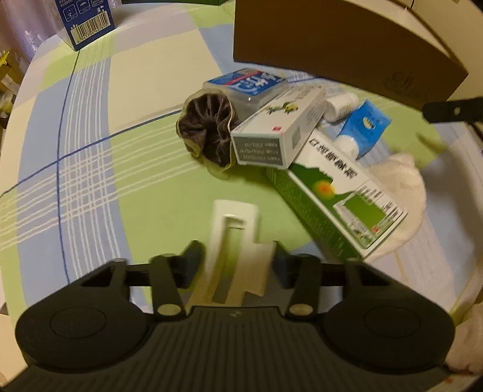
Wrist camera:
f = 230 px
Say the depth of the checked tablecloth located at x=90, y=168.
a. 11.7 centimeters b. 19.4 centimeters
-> b. 19.4 centimeters
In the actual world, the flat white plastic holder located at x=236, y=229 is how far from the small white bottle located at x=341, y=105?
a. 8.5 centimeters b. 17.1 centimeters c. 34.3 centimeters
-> b. 17.1 centimeters
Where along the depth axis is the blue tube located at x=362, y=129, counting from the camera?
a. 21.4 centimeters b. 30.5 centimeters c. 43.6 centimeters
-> a. 21.4 centimeters
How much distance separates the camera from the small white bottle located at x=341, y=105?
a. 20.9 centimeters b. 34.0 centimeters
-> a. 20.9 centimeters
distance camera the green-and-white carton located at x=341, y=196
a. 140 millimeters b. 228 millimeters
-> a. 140 millimeters
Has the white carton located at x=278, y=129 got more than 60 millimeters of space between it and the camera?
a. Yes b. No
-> a. Yes
